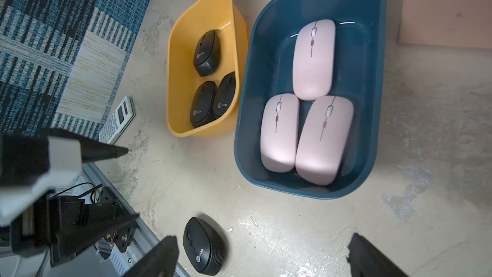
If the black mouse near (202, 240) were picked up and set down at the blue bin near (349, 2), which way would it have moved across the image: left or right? right
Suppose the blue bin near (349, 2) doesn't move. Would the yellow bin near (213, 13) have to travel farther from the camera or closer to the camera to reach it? closer
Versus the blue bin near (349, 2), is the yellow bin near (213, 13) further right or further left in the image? left
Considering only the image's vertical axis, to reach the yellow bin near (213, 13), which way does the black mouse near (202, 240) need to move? up
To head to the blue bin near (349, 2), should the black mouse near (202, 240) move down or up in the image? up
